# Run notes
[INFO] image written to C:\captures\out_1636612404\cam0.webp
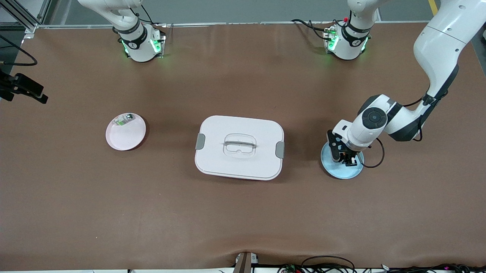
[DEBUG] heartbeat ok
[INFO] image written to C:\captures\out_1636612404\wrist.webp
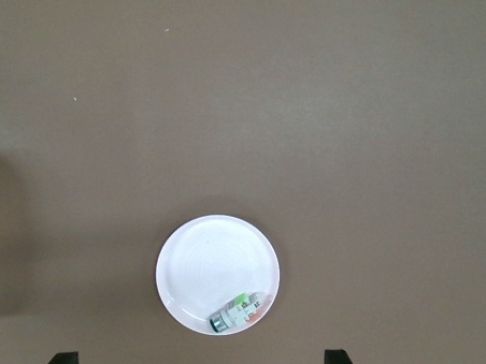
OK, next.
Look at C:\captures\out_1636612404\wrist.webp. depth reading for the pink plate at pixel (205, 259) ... 0.624 m
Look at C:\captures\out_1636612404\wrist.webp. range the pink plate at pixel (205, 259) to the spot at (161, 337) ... 0.145 m
